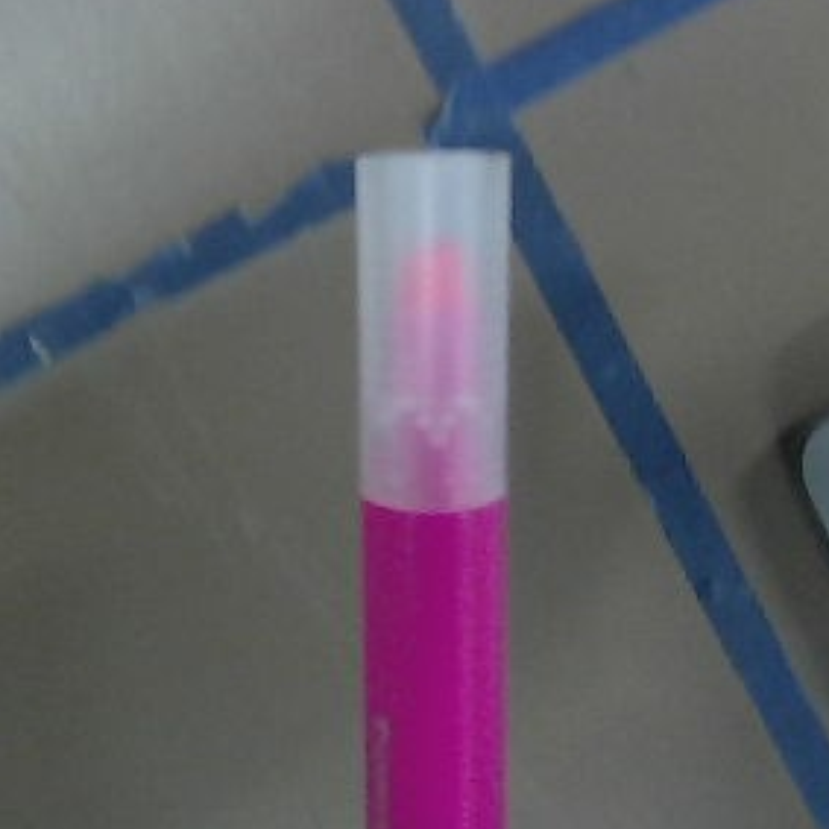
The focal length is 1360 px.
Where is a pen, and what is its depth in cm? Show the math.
Position in the image: (429, 206)
Edges: (364, 653), (502, 653)
Size in pixels = 502 - 364 = 138 px
Actual size: about 1.5 cm
Depth = focal length * actual size / size in pixels = 1360 * 1.5 / 138 = 14.8 cm
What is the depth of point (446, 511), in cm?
14.3
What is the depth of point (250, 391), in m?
0.254
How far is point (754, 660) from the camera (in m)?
0.264
